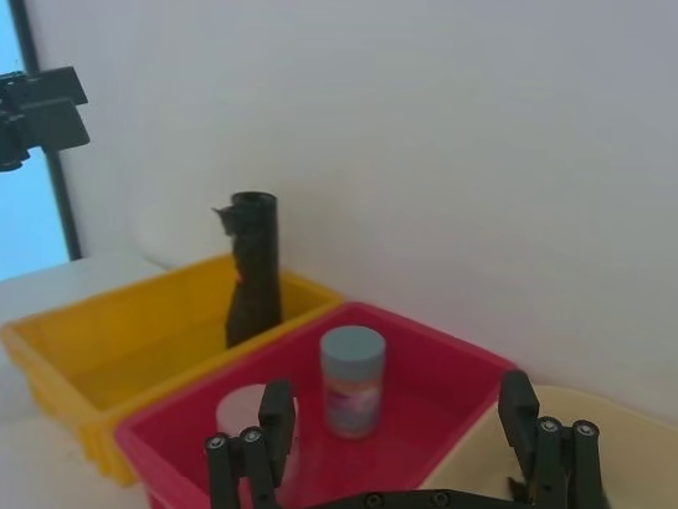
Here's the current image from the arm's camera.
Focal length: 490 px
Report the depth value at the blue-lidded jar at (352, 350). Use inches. 14.3 inches.
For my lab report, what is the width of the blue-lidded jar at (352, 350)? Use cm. 4.3 centimetres.
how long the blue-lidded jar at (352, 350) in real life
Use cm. 8.8 centimetres.
